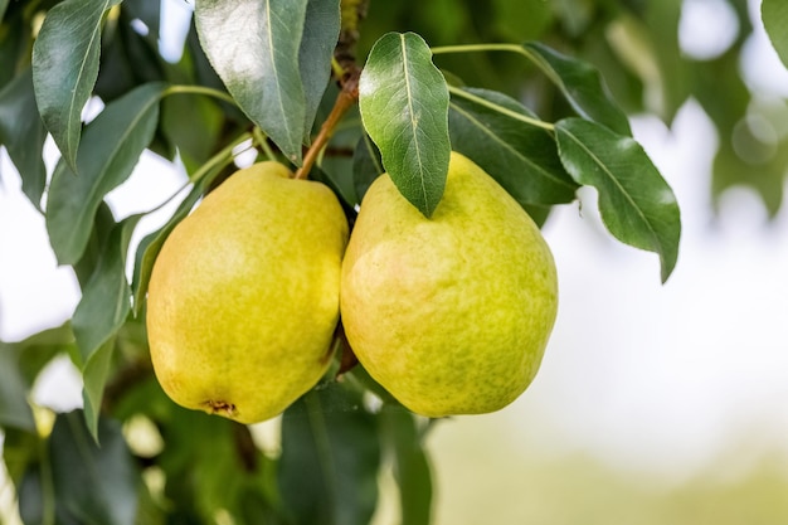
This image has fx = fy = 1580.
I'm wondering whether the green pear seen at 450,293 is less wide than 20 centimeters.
yep
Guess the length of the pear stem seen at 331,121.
4 centimeters
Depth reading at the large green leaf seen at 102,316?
60 centimeters
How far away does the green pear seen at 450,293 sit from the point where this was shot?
51 centimeters
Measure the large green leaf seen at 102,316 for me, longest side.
8 centimeters
